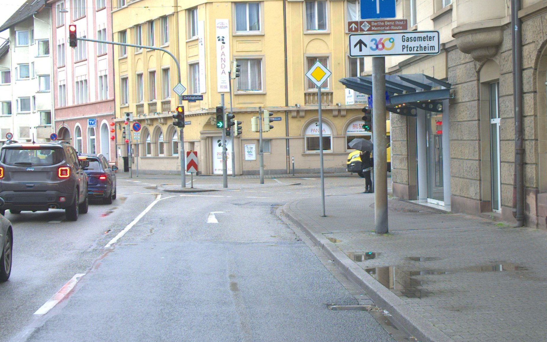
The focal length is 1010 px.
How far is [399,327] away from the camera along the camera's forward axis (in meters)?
9.51

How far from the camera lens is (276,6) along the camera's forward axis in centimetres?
5704

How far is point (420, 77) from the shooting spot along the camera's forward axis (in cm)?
2569

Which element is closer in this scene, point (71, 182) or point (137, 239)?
point (137, 239)

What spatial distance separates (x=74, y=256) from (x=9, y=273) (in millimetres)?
3120

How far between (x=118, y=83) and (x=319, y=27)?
20.4 m

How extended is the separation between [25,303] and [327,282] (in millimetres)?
3718

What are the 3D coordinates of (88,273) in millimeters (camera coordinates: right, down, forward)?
(-2288, 1265, 12541)

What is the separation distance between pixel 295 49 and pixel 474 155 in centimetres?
3728

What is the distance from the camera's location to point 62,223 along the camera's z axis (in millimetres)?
20215

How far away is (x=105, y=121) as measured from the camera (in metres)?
75.1

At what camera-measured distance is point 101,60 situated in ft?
249

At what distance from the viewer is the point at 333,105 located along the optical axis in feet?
187

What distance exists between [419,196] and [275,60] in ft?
103

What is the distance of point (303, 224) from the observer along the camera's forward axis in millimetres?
20470

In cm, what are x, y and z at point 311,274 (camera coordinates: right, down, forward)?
(49, 132, 1296)

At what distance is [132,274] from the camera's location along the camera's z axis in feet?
41.5

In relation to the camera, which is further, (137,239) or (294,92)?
(294,92)

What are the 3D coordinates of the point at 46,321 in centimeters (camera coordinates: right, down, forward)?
(-206, 136, 917)

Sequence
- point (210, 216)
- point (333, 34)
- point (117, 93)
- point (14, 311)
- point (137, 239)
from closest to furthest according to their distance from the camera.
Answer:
point (14, 311) < point (137, 239) < point (210, 216) < point (333, 34) < point (117, 93)

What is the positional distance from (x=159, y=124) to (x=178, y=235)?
48466 mm

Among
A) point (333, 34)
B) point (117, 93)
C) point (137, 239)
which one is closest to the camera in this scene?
point (137, 239)

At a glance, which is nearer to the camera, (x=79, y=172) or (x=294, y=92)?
(x=79, y=172)
